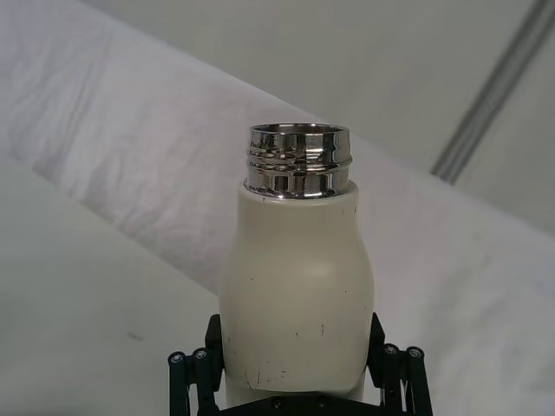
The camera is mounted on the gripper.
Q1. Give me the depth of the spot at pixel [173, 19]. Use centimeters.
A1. Somewhere near 84.0 cm.

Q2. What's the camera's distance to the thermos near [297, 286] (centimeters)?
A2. Its depth is about 12.7 cm.

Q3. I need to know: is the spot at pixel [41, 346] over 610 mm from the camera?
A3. No

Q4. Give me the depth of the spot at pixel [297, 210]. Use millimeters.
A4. Estimated at 123 mm.

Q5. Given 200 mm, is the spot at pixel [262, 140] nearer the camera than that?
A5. Yes

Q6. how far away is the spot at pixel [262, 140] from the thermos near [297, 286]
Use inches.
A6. They're about 2.2 in apart.

